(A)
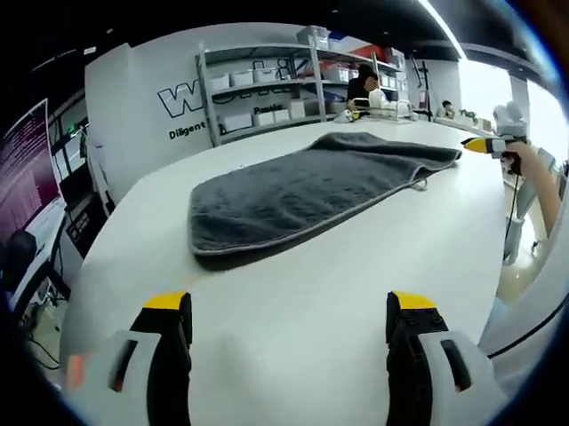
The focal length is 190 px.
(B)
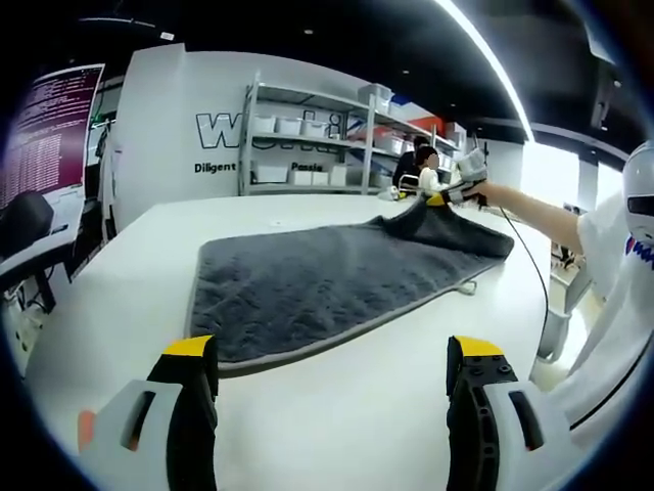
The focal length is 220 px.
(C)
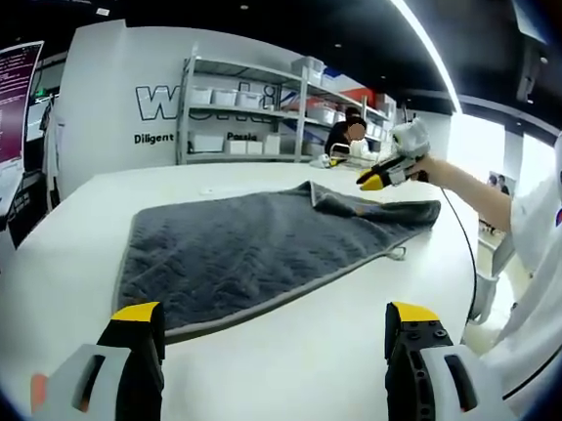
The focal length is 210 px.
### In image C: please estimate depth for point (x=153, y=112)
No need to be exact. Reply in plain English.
79 inches or so.

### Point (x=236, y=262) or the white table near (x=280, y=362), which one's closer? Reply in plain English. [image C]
Pretty sure it's the white table near (x=280, y=362).

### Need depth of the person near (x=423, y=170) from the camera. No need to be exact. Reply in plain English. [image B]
Maybe 54 inches.

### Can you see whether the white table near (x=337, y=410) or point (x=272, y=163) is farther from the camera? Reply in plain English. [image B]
I think point (x=272, y=163).

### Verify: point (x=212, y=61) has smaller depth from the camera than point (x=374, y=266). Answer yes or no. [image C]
no

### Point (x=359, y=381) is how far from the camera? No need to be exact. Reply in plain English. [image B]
Close to 6 inches.

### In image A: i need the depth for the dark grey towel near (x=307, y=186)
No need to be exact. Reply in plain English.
Around 13 inches.

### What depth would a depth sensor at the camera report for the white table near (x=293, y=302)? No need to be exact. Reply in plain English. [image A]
Its depth is about 6 inches.

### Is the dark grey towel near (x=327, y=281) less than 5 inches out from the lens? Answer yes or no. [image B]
no

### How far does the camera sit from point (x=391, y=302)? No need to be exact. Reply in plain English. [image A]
4 inches or so.

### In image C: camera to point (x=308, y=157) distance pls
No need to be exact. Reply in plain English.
Roughly 110 inches from the viewpoint.

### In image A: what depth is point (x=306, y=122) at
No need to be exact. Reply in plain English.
Roughly 106 inches.

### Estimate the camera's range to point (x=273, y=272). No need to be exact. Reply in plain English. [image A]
That's 7 inches.

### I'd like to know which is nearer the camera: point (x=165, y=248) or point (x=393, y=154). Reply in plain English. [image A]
That's point (x=165, y=248).

